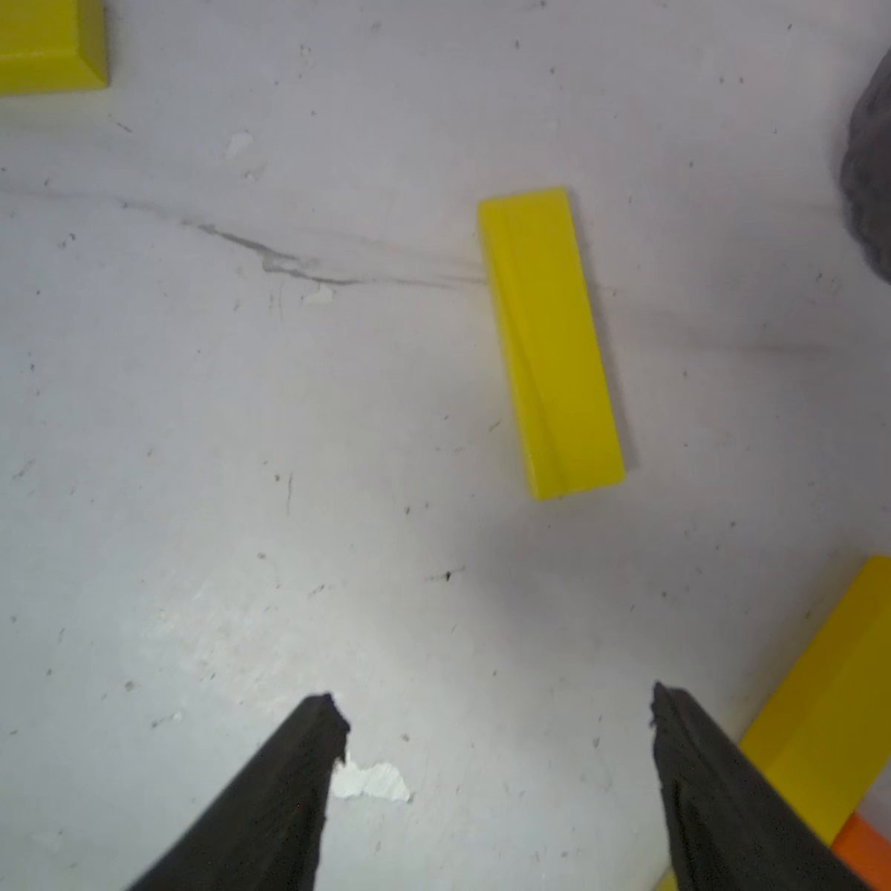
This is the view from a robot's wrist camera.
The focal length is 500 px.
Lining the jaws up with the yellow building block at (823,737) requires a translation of 3.9 inches right and 2.2 inches down.
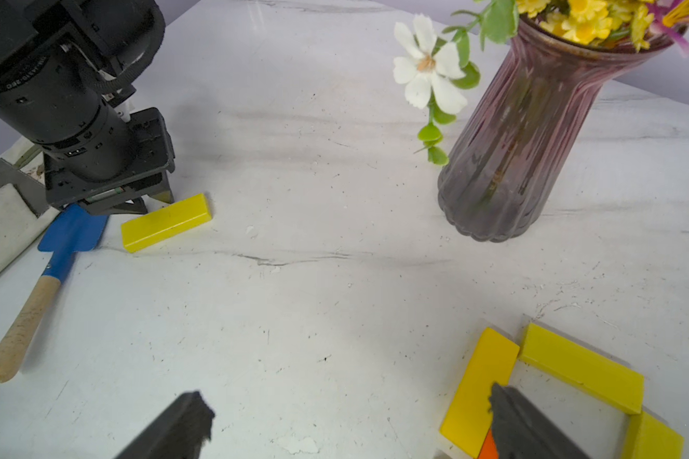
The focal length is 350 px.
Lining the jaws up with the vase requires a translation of 5.2 inches right and 0.1 inches up.
